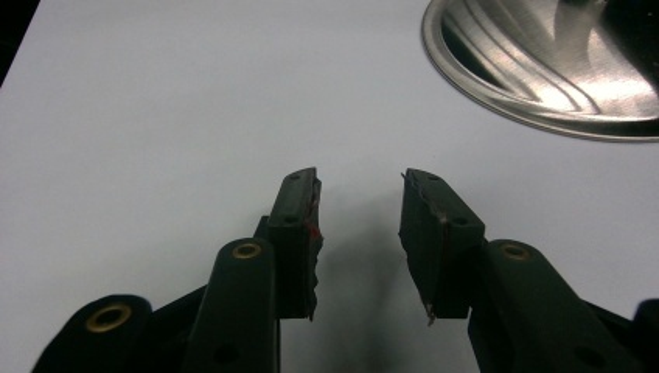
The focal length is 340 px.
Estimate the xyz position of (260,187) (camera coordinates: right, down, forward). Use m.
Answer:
(-0.028, 0.000, 0.135)

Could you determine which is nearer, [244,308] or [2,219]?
[244,308]

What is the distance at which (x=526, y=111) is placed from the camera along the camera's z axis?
0.137 m

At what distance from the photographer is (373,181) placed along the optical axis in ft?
0.429

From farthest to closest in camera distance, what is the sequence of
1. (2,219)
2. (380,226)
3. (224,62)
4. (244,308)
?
(224,62), (2,219), (380,226), (244,308)

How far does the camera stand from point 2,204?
14.6cm

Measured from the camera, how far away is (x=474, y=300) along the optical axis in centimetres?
6.5

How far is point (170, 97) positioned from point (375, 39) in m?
0.113

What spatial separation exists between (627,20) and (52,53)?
0.320 m

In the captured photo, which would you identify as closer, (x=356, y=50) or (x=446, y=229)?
(x=446, y=229)

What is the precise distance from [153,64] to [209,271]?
0.139 metres

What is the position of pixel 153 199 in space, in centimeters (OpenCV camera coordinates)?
(-7.3, 0.5, 13.8)

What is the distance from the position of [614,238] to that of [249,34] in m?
0.197

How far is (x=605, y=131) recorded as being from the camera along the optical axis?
127mm

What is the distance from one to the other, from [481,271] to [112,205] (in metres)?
0.140

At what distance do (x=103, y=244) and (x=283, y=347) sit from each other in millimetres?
82

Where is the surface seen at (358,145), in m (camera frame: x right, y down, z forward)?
(0.012, -0.017, 0.142)

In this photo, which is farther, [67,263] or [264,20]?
[264,20]

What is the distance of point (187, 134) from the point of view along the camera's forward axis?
6.19 inches

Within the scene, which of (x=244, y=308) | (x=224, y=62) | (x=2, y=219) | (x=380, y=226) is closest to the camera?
(x=244, y=308)

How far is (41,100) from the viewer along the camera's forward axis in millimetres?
186

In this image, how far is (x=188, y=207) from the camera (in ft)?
0.439

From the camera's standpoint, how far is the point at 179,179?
143mm
